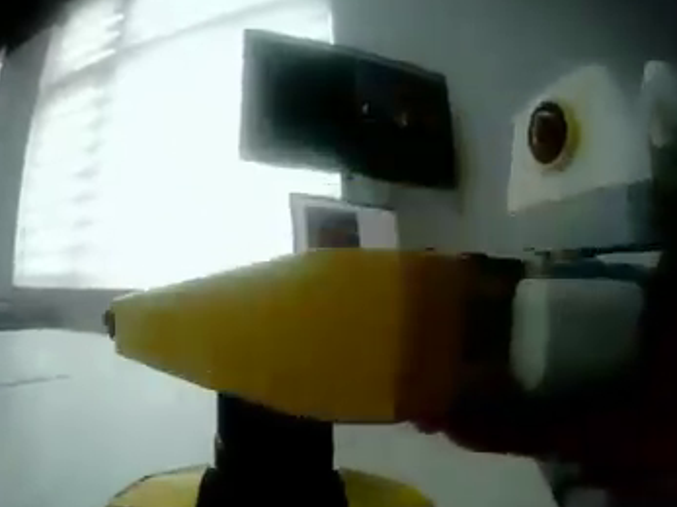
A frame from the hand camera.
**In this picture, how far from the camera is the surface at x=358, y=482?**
Approximately 9.9 centimeters.

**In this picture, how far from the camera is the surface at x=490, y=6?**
Approximately 122.9 centimeters.

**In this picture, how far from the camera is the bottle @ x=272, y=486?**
Approximately 9.2 centimeters.

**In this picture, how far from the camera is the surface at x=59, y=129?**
Approximately 183.1 centimeters.

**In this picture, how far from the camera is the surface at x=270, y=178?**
Approximately 144.5 centimeters.

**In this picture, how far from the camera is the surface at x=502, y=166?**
Approximately 118.6 centimeters.

